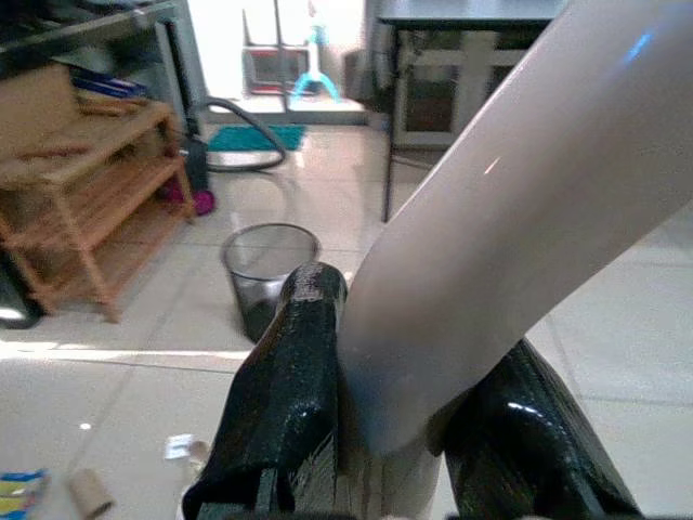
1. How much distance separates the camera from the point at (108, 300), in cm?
118.2 centimeters
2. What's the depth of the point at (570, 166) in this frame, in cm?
7.2 centimeters
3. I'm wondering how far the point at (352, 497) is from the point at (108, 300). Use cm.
128.3 centimeters
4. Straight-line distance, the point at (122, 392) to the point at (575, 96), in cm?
118.0 centimeters
